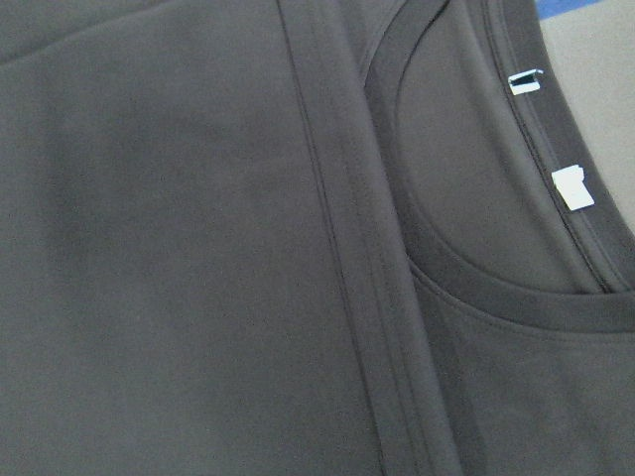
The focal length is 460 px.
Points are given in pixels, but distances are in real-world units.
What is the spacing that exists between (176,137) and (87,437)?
6.13 inches

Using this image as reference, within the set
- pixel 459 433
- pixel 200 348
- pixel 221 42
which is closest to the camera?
pixel 459 433

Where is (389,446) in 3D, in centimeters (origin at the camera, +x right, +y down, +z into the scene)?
(3.1, 9.3, 20.3)

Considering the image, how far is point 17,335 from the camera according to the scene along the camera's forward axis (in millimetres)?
238

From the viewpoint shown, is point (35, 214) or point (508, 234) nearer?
point (508, 234)

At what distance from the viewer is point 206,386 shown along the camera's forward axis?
0.218m

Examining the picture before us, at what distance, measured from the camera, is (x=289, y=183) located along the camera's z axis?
0.741 ft

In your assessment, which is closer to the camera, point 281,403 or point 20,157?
point 281,403

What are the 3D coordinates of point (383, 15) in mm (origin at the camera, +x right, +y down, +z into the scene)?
(33, -112, 231)

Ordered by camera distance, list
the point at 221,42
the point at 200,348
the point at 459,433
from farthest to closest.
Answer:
the point at 221,42, the point at 200,348, the point at 459,433

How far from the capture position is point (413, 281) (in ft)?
0.690

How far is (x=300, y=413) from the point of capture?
0.689 feet

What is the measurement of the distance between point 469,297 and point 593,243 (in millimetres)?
58

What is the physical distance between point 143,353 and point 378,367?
0.114m

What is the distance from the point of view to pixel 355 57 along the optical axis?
0.756 ft

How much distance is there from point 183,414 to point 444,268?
0.140 m

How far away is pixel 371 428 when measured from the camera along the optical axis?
8.06 inches

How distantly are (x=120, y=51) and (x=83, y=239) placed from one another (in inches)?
4.13

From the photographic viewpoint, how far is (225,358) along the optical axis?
0.218 metres

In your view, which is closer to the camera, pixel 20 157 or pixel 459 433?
pixel 459 433

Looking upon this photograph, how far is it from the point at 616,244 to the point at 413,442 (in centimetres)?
12.4

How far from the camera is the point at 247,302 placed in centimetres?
22.1

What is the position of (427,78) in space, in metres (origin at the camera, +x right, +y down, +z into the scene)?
(0.053, -0.077, 0.223)
